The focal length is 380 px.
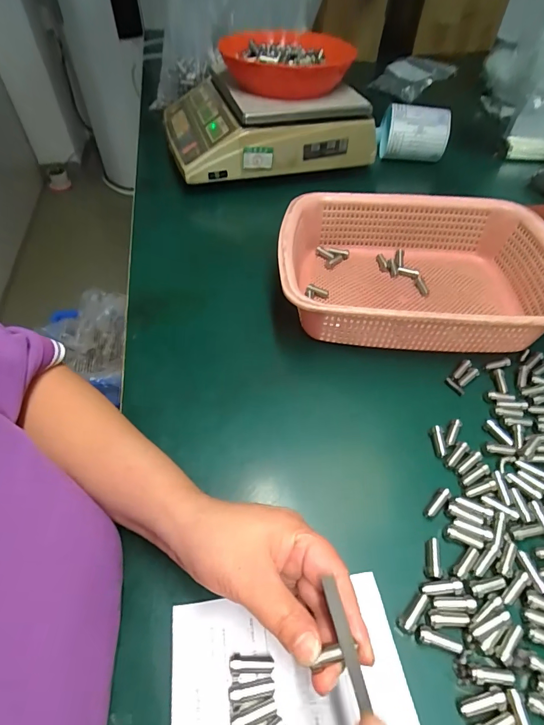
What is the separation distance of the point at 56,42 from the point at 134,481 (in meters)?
2.674

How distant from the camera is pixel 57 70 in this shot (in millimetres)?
2113

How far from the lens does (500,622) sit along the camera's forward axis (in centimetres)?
24.6

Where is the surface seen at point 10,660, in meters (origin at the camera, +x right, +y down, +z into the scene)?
(-0.121, 0.138, 0.177)

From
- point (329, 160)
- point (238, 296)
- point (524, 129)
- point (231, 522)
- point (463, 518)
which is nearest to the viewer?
point (231, 522)

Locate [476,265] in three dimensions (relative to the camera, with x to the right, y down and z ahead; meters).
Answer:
(0.261, -0.123, 0.490)

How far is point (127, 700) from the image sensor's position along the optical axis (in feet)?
0.745

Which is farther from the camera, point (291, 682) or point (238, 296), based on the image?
point (238, 296)

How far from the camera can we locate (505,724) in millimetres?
222

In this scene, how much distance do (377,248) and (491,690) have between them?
1.503 feet

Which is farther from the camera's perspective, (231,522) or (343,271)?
(343,271)

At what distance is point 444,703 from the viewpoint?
0.770 ft

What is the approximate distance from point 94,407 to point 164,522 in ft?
0.354

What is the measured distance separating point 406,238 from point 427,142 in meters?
0.298

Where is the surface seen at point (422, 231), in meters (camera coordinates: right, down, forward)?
(0.197, -0.171, 0.500)

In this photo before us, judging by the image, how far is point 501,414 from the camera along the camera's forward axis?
361mm

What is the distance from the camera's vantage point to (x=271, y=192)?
63.9 cm

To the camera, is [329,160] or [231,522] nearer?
[231,522]

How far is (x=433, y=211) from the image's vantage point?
0.477m

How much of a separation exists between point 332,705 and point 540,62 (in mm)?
964

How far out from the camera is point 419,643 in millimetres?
250

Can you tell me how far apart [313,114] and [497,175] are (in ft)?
1.264

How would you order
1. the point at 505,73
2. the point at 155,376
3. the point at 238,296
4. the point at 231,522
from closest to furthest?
the point at 231,522
the point at 155,376
the point at 238,296
the point at 505,73
